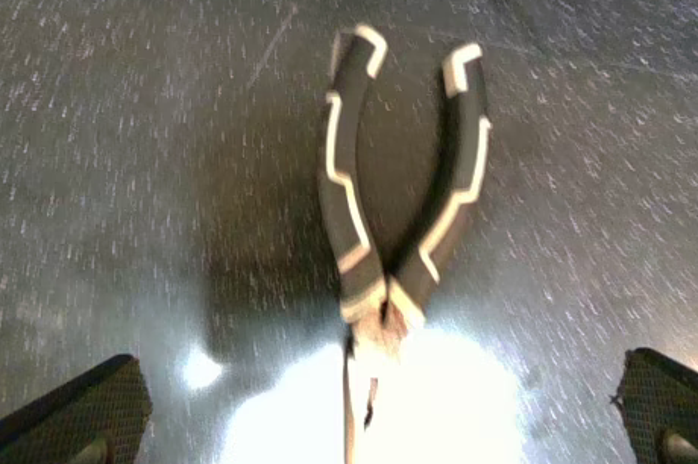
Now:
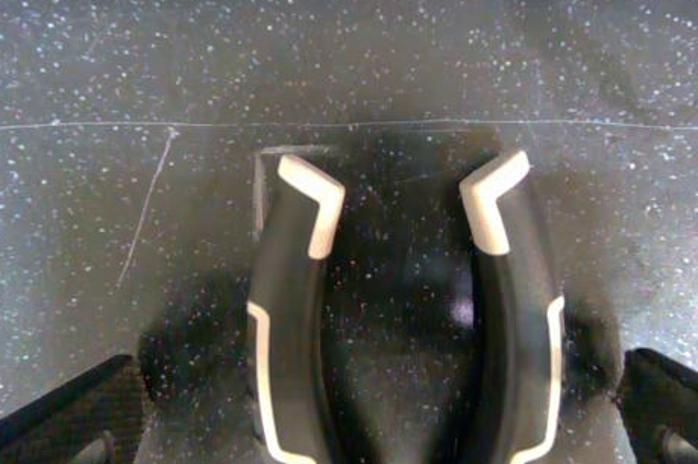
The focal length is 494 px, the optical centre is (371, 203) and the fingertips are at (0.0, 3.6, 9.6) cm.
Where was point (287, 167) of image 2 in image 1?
[361, 29]
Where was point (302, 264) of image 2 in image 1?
[362, 78]
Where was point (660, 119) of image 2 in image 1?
[552, 55]
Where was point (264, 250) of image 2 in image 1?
[342, 66]
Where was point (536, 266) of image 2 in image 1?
[477, 102]
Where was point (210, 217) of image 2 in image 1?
[306, 60]
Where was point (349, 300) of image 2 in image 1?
[374, 122]
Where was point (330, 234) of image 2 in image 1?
[378, 65]
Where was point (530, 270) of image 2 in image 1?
[474, 103]
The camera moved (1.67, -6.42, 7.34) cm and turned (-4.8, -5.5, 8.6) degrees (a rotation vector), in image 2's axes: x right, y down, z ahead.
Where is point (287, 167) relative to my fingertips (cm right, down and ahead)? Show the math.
In image 1: (361, 29)
Lens distortion: small
Corrected for the turn = (361, 29) rotated by (4.8, 5.5, -8.6) degrees = (379, -19)
Shift in y = -19 - 167 = -186 px
Pixels from centre = -19 - 203 = -222 px
Depth = (focal length * move down - pixels from centre * move ahead) / shift = (494 * (-6.42) - (-222) * 7.34) / (-186) = (-3171.48 - (-1629.48)) / (-186) = -1542 / (-186) = 8.3 cm
Right of the camera = (x - centre x) * depth / focal length = (287 - 371) * 8.3 / 494 = -1.4 cm
Down from the camera = (y - centre y) * depth / focal length = (167 - 203) * 8.3 / 494 = -0.6 cm
From the fingertips = (right, down, depth) - fingertips = (-1.4, -0.6, 8.3) - (0.0, 3.6, 9.6) = (-1.4, -4.2, -1.3) cm
Is that point where the fingertips would close? no
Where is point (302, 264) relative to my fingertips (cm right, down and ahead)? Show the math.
In image 1: (362, 78)
Lens distortion: small
Corrected for the turn = (362, 78) rotated by (4.8, 5.5, -8.6) degrees = (387, 32)
Shift in y = 32 - 264 = -232 px
Pixels from centre = 32 - 203 = -171 px
Depth = (focal length * move down - pixels from centre * move ahead) / shift = (494 * (-6.42) - (-171) * 7.34) / (-232) = (-3171.48 - (-1255.14)) / (-232) = -1916.34 / (-232) = 8.3 cm
Right of the camera = (x - centre x) * depth / focal length = (302 - 371) * 8.3 / 494 = -1.2 cm
Down from the camera = (y - centre y) * depth / focal length = (264 - 203) * 8.3 / 494 = 1.0 cm
From the fingertips = (right, down, depth) - fingertips = (-1.2, 1.0, 8.3) - (0.0, 3.6, 9.6) = (-1.2, -2.6, -1.3) cm
Is that point where the fingertips would close? no
